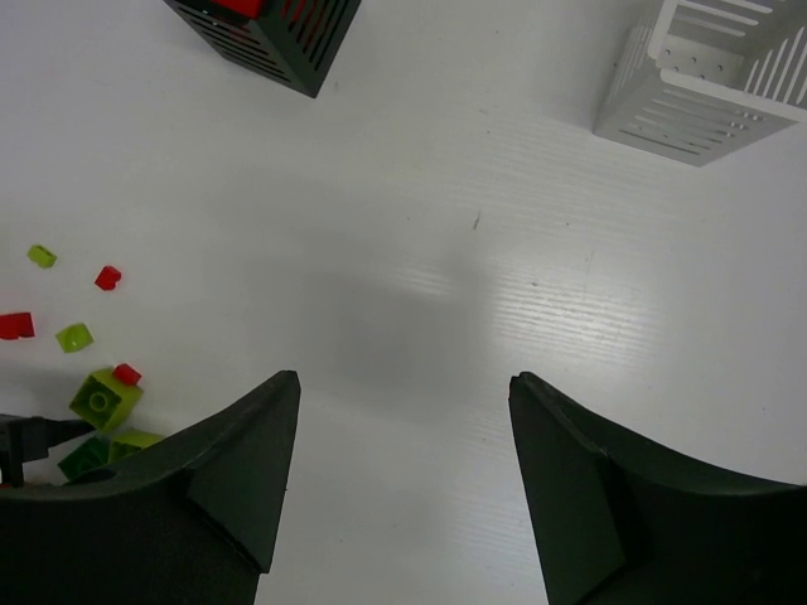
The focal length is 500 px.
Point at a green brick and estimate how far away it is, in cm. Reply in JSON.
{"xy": [105, 402], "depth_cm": 35.0}
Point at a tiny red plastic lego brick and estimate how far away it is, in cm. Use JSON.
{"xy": [107, 280], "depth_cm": 35.7}
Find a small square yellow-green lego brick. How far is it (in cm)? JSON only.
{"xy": [73, 339], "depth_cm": 35.7}
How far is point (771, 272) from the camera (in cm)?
32.2
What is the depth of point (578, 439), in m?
0.091
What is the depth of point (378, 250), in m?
0.344
